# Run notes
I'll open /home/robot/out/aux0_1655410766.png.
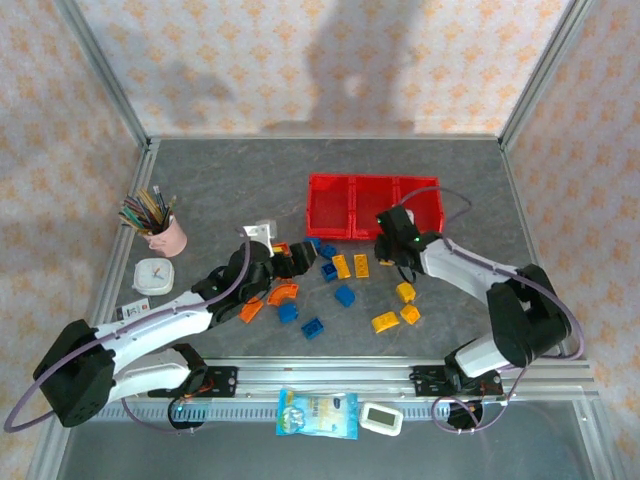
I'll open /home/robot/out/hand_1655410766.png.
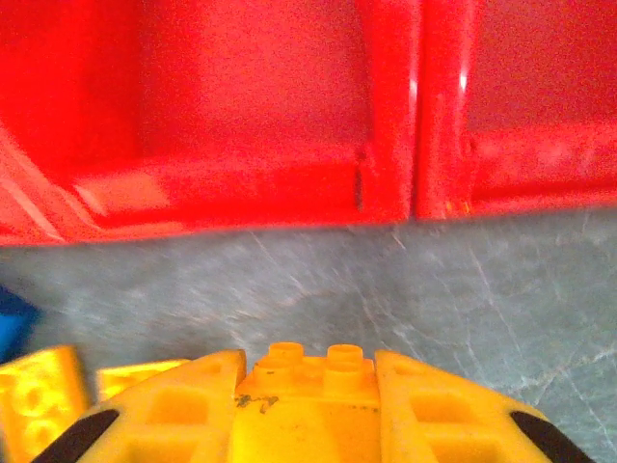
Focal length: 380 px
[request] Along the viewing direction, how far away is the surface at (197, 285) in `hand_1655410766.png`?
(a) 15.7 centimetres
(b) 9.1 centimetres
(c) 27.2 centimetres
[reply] a
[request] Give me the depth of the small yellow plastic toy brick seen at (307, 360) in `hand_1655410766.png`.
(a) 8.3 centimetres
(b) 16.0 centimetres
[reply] a
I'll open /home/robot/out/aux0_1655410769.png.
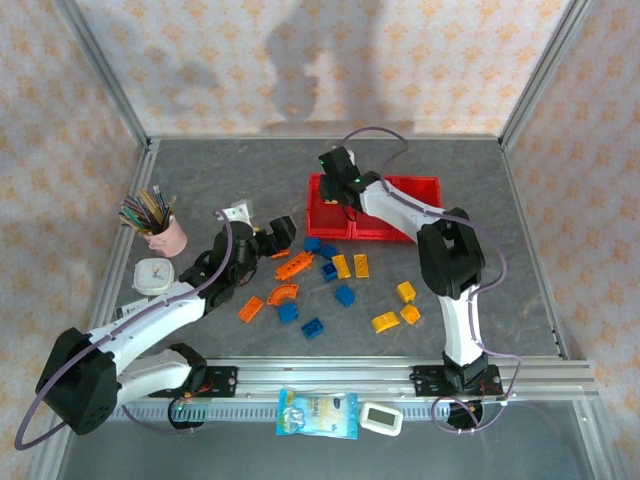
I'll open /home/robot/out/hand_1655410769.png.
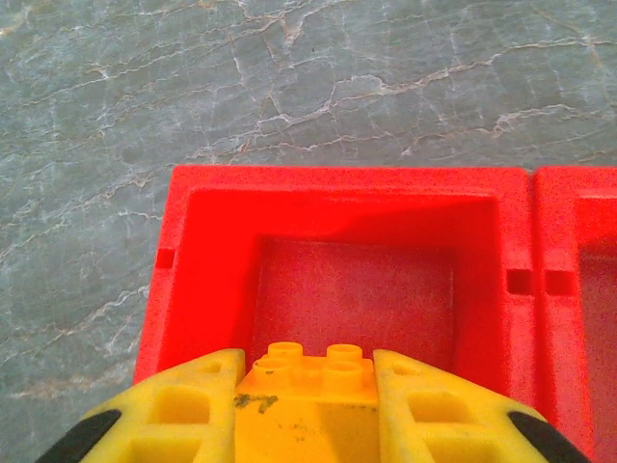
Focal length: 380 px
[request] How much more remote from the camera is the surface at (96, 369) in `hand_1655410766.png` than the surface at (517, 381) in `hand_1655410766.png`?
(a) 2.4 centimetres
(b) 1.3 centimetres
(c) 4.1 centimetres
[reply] a
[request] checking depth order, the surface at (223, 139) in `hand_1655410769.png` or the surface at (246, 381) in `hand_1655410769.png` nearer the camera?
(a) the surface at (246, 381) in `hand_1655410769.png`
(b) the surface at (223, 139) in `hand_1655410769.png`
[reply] a
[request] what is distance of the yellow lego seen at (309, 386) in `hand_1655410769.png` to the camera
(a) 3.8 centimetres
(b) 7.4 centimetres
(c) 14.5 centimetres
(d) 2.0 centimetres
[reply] b
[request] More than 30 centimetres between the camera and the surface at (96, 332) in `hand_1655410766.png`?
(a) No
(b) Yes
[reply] a
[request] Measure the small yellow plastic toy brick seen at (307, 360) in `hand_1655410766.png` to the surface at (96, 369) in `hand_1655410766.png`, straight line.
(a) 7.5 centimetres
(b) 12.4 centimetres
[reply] b
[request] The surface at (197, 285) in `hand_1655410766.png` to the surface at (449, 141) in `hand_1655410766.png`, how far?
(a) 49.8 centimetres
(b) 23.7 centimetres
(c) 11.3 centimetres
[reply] c
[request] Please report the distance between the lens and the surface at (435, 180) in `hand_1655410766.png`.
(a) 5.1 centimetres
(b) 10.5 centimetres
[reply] b
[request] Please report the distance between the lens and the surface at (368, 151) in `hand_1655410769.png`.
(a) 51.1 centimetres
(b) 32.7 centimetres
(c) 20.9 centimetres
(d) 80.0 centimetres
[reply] c
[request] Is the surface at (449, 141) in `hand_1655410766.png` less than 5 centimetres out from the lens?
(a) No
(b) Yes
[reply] a
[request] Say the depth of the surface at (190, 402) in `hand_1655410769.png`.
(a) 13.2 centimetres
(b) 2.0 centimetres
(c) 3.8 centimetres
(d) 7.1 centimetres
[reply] d
